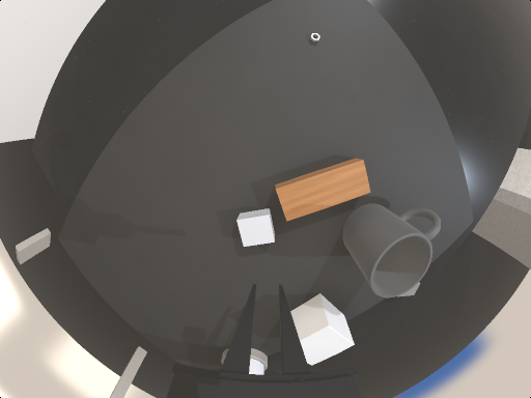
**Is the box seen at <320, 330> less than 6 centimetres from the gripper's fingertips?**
nope

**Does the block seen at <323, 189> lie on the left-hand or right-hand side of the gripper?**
right

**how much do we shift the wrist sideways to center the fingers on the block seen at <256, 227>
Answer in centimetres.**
That's 1.3 centimetres to the left.

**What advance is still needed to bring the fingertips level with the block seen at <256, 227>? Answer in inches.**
Estimated 2.7 inches.

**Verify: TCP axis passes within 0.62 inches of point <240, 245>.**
nope

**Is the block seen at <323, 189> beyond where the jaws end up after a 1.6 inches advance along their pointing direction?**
yep

